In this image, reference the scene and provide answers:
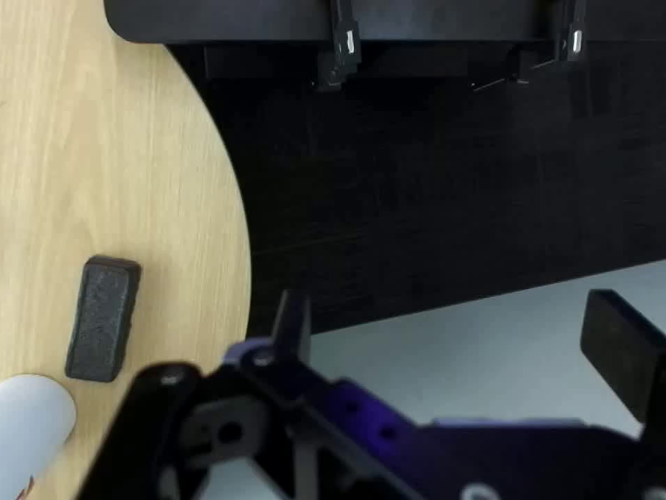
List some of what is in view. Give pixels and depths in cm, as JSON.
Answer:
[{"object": "plain black oblong duster", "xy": [103, 319], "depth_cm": 52.3}]

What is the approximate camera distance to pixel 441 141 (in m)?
1.37

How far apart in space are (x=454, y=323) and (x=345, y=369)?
1.104ft

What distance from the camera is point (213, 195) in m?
0.55

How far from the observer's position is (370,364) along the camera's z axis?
1.13m

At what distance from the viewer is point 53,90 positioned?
506mm

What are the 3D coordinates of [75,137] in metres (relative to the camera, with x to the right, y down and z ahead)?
(-0.256, -0.112, 0.516)

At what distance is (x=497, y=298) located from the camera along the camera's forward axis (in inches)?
55.83

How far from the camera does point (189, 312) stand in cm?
56.5

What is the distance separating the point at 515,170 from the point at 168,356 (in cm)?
115.1

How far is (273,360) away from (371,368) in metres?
1.02

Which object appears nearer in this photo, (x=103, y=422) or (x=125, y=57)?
(x=125, y=57)

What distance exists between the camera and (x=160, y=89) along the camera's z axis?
51.9cm

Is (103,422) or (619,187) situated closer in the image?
(103,422)

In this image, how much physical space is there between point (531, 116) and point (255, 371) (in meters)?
1.47

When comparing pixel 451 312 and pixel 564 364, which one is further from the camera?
pixel 451 312

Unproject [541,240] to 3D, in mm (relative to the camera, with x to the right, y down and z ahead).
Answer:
(607, -27, 1465)

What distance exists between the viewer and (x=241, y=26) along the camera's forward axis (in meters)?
0.45
